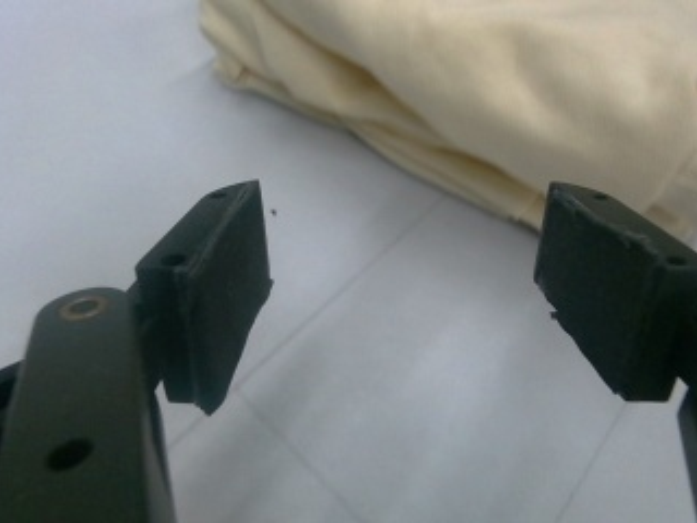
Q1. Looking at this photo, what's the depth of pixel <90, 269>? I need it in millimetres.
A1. Around 154 mm.

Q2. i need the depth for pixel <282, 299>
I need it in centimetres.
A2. Roughly 16 cm.

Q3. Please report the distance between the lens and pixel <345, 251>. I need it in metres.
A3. It's about 0.17 m away.

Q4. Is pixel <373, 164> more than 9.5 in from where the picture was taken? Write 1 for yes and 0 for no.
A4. 0

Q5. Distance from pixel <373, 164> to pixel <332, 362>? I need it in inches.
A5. Somewhere around 3 in.

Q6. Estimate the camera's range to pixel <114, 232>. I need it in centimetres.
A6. Roughly 16 cm.

